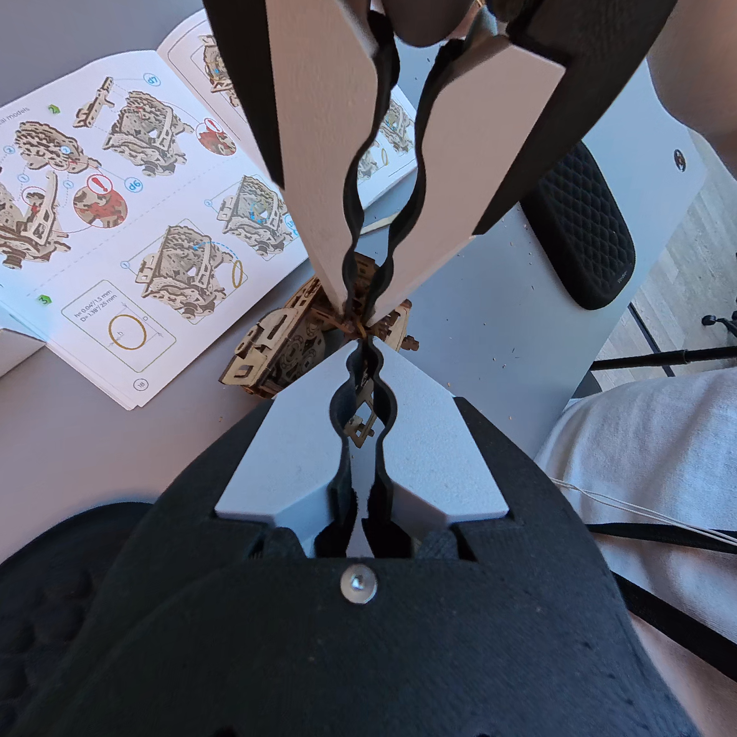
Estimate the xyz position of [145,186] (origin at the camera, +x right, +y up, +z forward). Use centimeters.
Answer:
(-12.1, 9.9, 16.8)

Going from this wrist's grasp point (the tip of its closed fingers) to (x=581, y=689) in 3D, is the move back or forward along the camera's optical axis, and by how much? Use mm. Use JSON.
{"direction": "back", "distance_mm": 113}

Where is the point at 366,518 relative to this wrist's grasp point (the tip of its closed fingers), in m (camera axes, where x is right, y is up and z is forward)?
(-0.001, -0.115, 0.055)

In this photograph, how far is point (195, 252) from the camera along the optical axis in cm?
17.5

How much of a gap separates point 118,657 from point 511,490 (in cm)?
7.2

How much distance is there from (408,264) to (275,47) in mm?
63

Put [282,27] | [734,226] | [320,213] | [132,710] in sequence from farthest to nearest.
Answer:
[734,226], [320,213], [282,27], [132,710]

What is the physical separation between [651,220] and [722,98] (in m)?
0.29

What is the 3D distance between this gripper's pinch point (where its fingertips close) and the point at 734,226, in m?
3.96

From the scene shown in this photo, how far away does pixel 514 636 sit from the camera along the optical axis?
4.5 centimetres

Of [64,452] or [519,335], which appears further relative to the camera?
[519,335]

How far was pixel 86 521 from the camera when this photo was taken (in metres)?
0.14

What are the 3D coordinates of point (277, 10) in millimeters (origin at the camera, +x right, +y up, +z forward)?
(-19, 73, 63)

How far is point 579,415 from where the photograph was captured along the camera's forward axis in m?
0.29

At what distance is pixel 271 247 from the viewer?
0.19 meters

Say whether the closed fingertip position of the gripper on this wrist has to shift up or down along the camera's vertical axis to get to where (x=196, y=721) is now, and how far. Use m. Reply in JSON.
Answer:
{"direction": "down", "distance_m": 0.058}

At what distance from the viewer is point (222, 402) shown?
0.585 feet

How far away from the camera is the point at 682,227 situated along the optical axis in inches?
83.18

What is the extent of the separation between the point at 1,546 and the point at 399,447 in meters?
0.19

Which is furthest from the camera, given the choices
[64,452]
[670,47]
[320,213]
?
[670,47]

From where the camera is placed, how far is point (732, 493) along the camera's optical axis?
182 mm

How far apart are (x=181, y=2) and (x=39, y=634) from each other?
33.9cm

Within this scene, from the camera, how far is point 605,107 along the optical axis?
69mm

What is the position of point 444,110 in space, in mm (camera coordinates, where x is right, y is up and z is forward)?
(18, 61, 73)

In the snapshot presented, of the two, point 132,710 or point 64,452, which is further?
point 64,452

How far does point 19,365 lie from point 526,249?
0.38 m

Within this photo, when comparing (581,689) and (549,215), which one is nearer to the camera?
(581,689)
